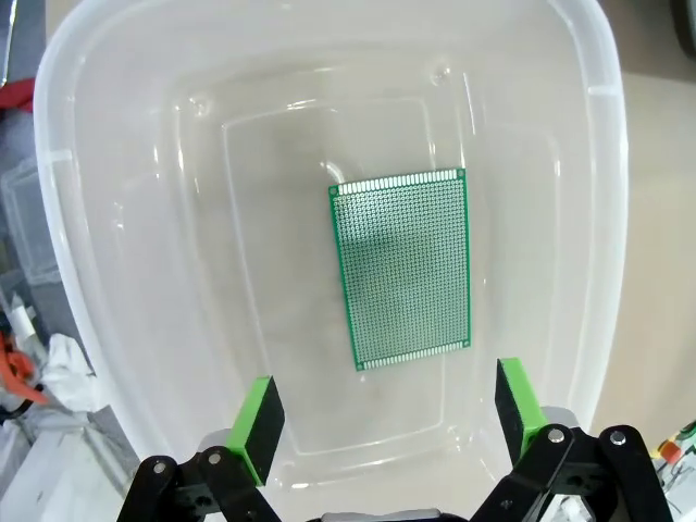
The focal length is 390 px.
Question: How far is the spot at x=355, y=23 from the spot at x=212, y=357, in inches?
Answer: 8.4 in

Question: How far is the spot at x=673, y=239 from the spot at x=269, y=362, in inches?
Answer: 14.3 in

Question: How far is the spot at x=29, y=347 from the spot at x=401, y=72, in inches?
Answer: 65.0 in

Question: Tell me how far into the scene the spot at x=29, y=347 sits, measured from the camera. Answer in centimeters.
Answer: 116.1 cm

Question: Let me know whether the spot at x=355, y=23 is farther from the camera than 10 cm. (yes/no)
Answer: yes

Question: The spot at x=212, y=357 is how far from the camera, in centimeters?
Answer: 23.5 cm

